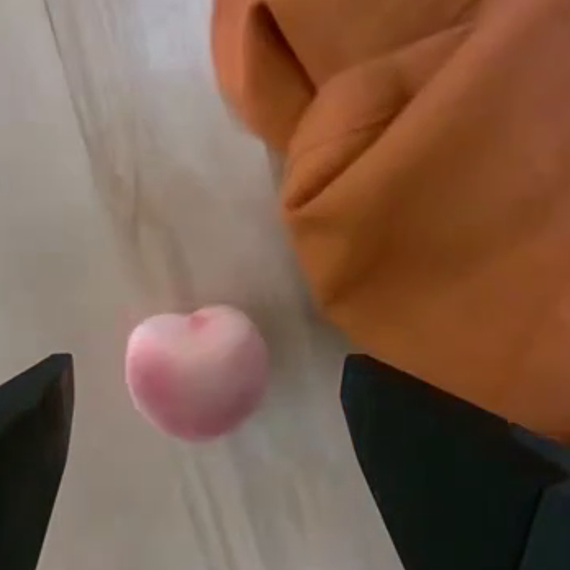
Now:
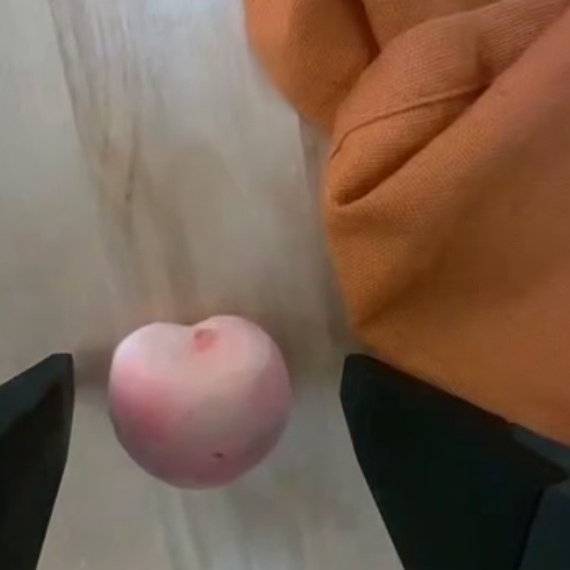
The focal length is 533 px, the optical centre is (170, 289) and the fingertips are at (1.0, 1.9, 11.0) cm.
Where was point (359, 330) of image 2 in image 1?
[326, 310]
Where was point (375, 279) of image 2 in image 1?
[331, 267]
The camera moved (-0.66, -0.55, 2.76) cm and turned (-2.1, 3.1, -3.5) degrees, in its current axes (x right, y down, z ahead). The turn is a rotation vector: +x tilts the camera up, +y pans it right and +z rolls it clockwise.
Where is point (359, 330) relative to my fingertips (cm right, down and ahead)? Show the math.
Same point in image 1: (326, 310)
Lens distortion: small
With the camera's turn undone = (326, 310) rotated by (2.1, -3.1, 3.5) degrees = (294, 299)
Shift in x = 294 - 359 = -65 px
Pixels from centre = 294 - 170 = 124 px
Depth = (focal length * move right - pixels from centre * move ahead) / shift = (533 * (-0.66) - 124 * 2.76) / (-65) = (-351.78 - 342.24) / (-65) = -694.02 / (-65) = 10.7 cm
Right of the camera = (x - centre x) * depth / focal length = (359 - 170) * 10.7 / 533 = 3.8 cm
Down from the camera = (y - centre y) * depth / focal length = (330 - 289) * 10.7 / 533 = 0.8 cm
From the fingertips = (right, down, depth) - fingertips = (3.8, 0.8, 10.7) - (1.0, 1.9, 11.0) = (2.8, -1.1, -0.3) cm
Between the fingers? maybe
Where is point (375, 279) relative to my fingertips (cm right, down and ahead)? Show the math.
Same point in image 1: (331, 267)
Lens distortion: small
With the camera's turn undone = (331, 267) rotated by (2.1, -3.1, 3.5) degrees = (302, 257)
Shift in x = 302 - 375 = -73 px
Pixels from centre = 302 - 170 = 132 px
Depth = (focal length * move right - pixels from centre * move ahead) / shift = (533 * (-0.66) - 132 * 2.76) / (-73) = (-351.78 - 364.32) / (-73) = -716.1 / (-73) = 9.8 cm
Right of the camera = (x - centre x) * depth / focal length = (375 - 170) * 9.8 / 533 = 3.8 cm
Down from the camera = (y - centre y) * depth / focal length = (279 - 289) * 9.8 / 533 = -0.2 cm
From the fingertips = (right, down, depth) - fingertips = (3.8, -0.2, 9.8) - (1.0, 1.9, 11.0) = (2.8, -2.1, -1.2) cm
Between the fingers? no
